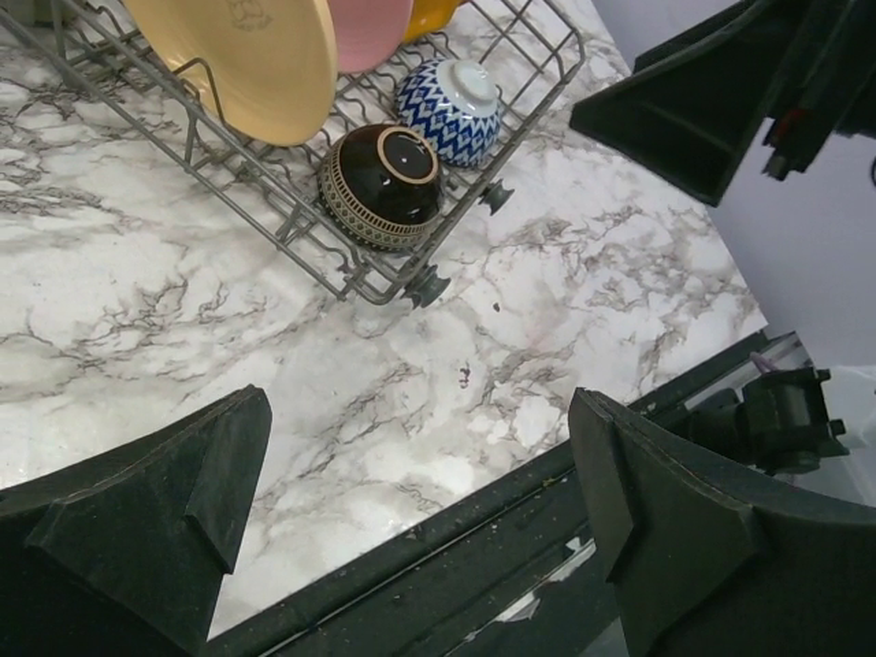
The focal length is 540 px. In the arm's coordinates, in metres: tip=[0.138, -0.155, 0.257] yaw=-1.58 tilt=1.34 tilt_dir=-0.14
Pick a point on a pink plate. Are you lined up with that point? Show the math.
Pink plate: at (370, 26)
Spot straight below the gripper: (250, 504)
Gap right in the picture ≈ 0.027 m
Gap up in the picture ≈ 0.376 m
Picture right, in the arm's axes = (cos(yaw), sin(yaw)) = (cos(-1.58), sin(-1.58)) = (-0.009, -1.000)
Picture up, in the arm's axes = (-sin(yaw), cos(yaw)) = (1.000, -0.009)
Move = gap right × picture right + gap up × picture up = 0.027 × (-0.009, -1.000) + 0.376 × (1.000, -0.009) = (0.376, -0.030) m
New position = tip + move = (0.138, -0.155) + (0.376, -0.030) = (0.514, -0.185) m
Distance to move = √(0.376² + (-0.030)²) = 0.377 m
Lined up (within 0.02 m)? 0.377 ≥ 0.02, so no
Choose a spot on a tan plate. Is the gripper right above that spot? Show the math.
Tan plate: at (268, 51)
Spot straight below the gripper: (250, 504)
Gap right in the picture ≈ -0.048 m (measured in the arm's xy plane; from this camera angle, the point appears right of the landing spot)
Gap up in the picture ≈ 0.297 m
Picture right, in the arm's axes = (cos(yaw), sin(yaw)) = (cos(-1.58), sin(-1.58)) = (-0.009, -1.000)
Picture up, in the arm's axes = (-sin(yaw), cos(yaw)) = (1.000, -0.009)
Move = gap right × picture right + gap up × picture up = -0.048 × (-0.009, -1.000) + 0.297 × (1.000, -0.009) = (0.297, 0.045) m
New position = tip + move = (0.138, -0.155) + (0.297, 0.045) = (0.435, -0.110) m
Distance to move = √(0.297² + 0.045²) = 0.300 m
Lined up (within 0.02 m)? 0.300 ≥ 0.02, so no
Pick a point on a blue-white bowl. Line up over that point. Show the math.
Blue-white bowl: at (448, 96)
Spot straight below the gripper: (250, 504)
Gap right in the picture ≈ 0.115 m
Gap up in the picture ≈ 0.367 m
Picture right, in the arm's axes = (cos(yaw), sin(yaw)) = (cos(-1.58), sin(-1.58)) = (-0.009, -1.000)
Picture up, in the arm's axes = (-sin(yaw), cos(yaw)) = (1.000, -0.009)
Move = gap right × picture right + gap up × picture up = 0.115 × (-0.009, -1.000) + 0.367 × (1.000, -0.009) = (0.366, -0.118) m
New position = tip + move = (0.138, -0.155) + (0.366, -0.118) = (0.504, -0.273) m
Distance to move = √(0.366² + (-0.118)²) = 0.385 m
Lined up before the move (within 0.02 m)? 0.385 ≥ 0.02, so no
